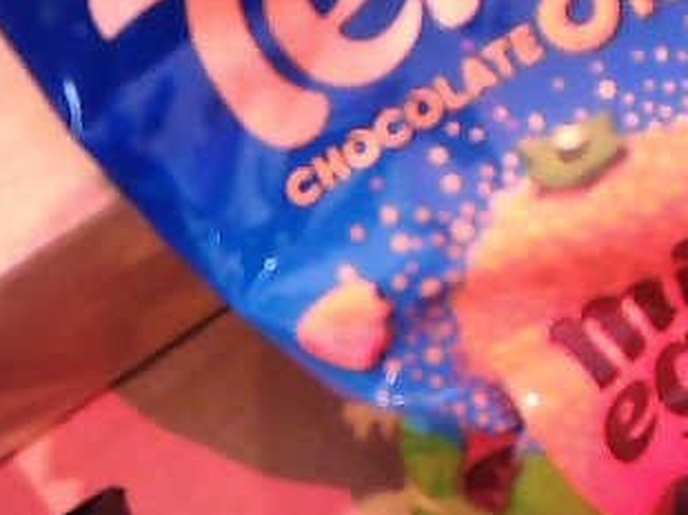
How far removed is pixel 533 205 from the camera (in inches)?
3.94

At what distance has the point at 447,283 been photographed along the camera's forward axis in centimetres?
10.0

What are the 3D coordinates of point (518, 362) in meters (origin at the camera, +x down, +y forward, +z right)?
(0.012, 0.110, 0.019)

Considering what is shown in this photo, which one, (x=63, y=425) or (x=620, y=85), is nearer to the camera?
(x=620, y=85)

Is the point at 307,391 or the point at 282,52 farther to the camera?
the point at 307,391

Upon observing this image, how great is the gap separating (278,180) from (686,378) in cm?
5.5

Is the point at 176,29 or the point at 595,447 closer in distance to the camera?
the point at 176,29

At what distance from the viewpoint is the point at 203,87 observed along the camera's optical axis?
3.57 inches

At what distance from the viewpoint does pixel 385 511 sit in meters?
0.152

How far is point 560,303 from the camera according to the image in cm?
10.9

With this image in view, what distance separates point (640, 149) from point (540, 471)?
0.039 meters

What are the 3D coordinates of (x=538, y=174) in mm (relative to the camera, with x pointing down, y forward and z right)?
(-8, 99, 19)

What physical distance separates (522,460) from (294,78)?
5.2 centimetres

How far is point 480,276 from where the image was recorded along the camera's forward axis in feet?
0.332

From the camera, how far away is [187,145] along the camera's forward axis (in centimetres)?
9.3

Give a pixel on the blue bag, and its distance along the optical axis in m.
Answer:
(575, 125), 0.099 m

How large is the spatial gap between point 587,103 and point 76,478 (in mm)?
96

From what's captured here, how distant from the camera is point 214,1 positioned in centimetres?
8.8
